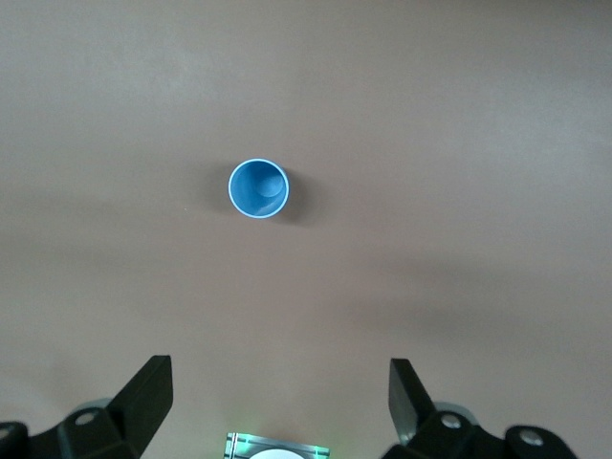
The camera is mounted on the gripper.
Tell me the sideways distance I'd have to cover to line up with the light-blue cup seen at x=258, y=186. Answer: left: 6.3 cm
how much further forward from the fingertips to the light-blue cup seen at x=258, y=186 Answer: 43.3 cm
